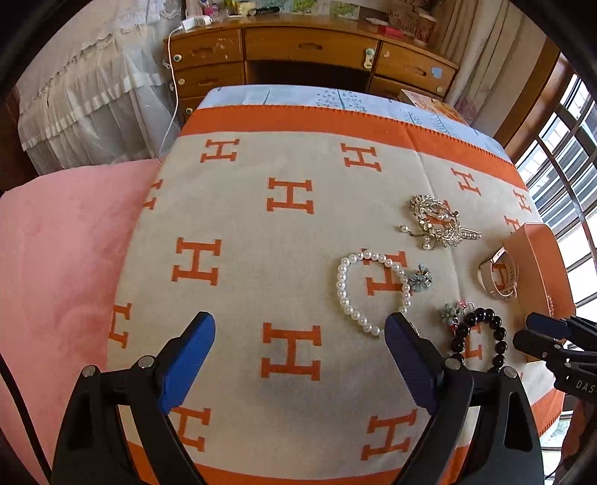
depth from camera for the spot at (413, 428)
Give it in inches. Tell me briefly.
Estimated at 5.4 inches.
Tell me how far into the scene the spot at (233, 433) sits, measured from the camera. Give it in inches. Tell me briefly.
The camera is 5.3 inches from the spot at (233, 433).
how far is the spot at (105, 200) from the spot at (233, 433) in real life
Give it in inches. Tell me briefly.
Straight line: 20.6 inches.
